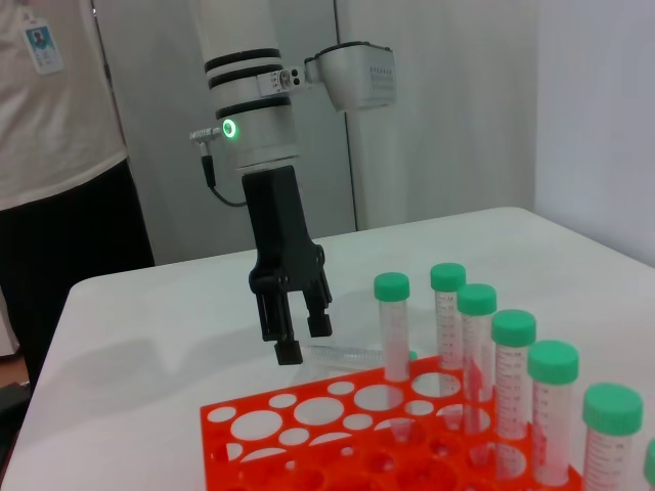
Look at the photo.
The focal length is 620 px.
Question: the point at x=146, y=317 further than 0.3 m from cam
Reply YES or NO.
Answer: YES

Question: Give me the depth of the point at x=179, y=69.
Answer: I'd say 2.027 m.

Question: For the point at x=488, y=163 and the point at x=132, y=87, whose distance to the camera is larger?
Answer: I'd go with the point at x=132, y=87.

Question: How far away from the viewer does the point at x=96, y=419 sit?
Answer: Estimated at 0.469 m.

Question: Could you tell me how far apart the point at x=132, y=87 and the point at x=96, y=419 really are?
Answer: About 1.741 m.

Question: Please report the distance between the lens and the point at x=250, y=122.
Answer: I'd estimate 0.422 m.

